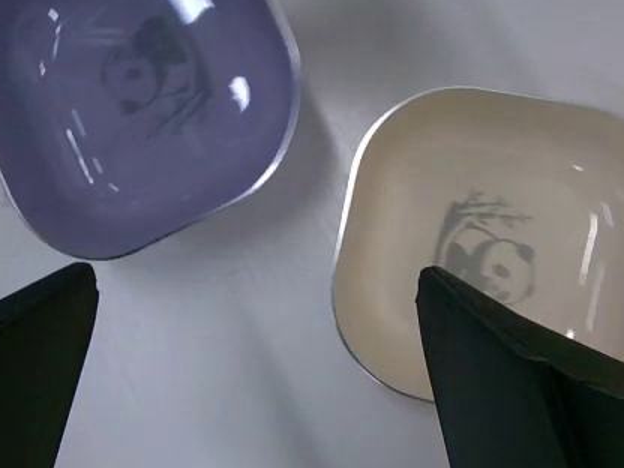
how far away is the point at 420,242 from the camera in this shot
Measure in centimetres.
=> around 30.2 cm
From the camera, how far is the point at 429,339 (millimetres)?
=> around 140 mm
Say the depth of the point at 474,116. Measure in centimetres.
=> around 29.0 cm
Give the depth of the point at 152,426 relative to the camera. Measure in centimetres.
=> around 31.5 cm
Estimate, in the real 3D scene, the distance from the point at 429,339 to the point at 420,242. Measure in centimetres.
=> around 16.6 cm
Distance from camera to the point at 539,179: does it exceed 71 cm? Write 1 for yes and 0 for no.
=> 0
